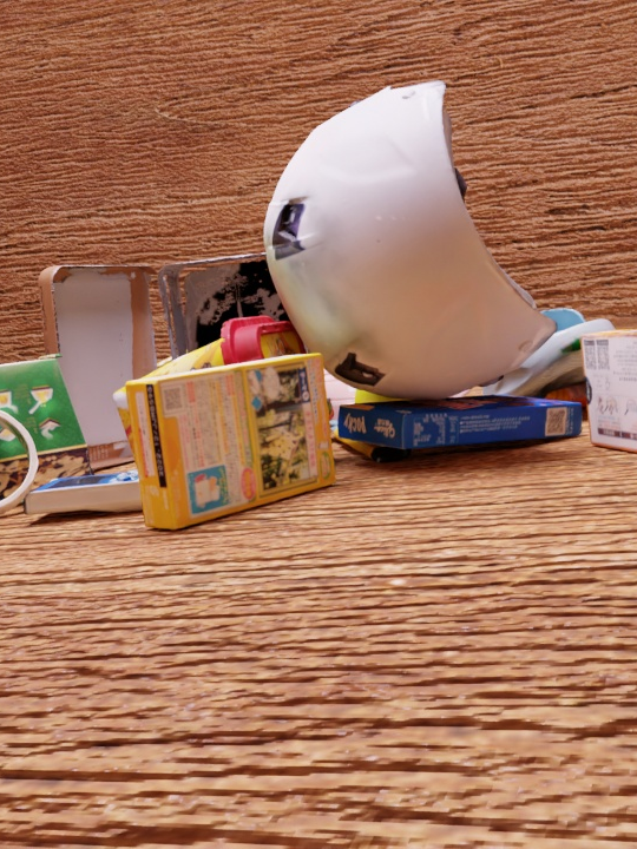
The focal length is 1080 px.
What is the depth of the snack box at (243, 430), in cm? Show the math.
Opposite edges: (136, 457), (329, 426)
Actual size ≈ 11.9 cm
Size in the image = √((329 - 136)² + (457 - 426)²) = 195 px
Depth = focal length · actual size / size in the image = 1080 · 11.9 / 195 = 65.9 cm
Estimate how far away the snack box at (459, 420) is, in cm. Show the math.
Opposite edges: (337, 429), (582, 414)
Actual size ≈ 17.7 cm
Size in the image = √((582 - 337)² + (429 - 414)²) = 245 px
Depth = focal length · actual size / size in the image = 1080 · 17.7 / 245 = 78.0 cm
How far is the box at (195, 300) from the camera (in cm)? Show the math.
Opposite edges: (42, 317), (287, 317)
Actual size ≈ 22.5 cm
Size in the image = 287 - 42 = 245 px
Depth = focal length · actual size / size in the image = 1080 · 22.5 / 245 = 99.2 cm
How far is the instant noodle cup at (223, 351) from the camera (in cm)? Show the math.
Opposite edges: (126, 435), (290, 323)
Actual size ≈ 14.5 cm
Size in the image = √((290 - 126)² + (435 - 323)²) = 199 px
Depth = focal length · actual size / size in the image = 1080 · 14.5 / 199 = 78.7 cm
